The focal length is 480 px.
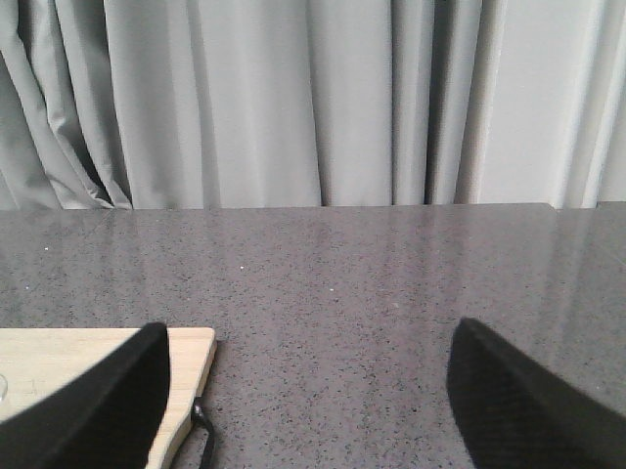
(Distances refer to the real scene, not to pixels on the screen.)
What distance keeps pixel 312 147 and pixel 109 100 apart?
0.296m

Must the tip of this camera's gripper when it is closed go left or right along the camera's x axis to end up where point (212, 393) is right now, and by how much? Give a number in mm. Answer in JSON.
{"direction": "left", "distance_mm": 83}

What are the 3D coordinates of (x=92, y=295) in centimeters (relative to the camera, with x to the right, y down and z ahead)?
(-24.2, 7.7, 52.1)

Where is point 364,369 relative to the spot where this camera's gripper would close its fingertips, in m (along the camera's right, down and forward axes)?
(0.040, 0.092, 0.289)

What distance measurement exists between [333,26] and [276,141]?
0.176 meters

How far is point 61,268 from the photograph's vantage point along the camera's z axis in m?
0.576

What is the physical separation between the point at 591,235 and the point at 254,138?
0.483 m

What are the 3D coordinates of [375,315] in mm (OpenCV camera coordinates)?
(58, 91, 479)

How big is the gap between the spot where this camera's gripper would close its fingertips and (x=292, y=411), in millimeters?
272

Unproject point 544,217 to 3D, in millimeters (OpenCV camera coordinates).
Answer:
(331, -10, 700)

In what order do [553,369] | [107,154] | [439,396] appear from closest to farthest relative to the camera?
[439,396] → [553,369] → [107,154]

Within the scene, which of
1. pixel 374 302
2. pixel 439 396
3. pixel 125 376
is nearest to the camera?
pixel 125 376

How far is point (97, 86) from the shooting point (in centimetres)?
66.3

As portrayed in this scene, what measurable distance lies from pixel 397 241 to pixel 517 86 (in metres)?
0.281

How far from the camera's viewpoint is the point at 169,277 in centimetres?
55.5

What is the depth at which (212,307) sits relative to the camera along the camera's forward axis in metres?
0.496

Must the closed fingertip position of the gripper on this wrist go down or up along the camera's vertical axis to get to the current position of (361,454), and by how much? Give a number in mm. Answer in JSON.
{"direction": "down", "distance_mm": 126}

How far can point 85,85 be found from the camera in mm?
655

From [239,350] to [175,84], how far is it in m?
0.438

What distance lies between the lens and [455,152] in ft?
2.363

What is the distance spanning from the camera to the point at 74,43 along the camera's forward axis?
24.88 inches

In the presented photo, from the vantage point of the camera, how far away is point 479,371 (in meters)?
0.100

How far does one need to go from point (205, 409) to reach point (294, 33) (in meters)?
0.496

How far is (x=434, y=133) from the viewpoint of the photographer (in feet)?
2.360

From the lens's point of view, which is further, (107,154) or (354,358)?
(107,154)

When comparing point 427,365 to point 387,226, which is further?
point 387,226

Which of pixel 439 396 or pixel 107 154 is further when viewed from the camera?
pixel 107 154
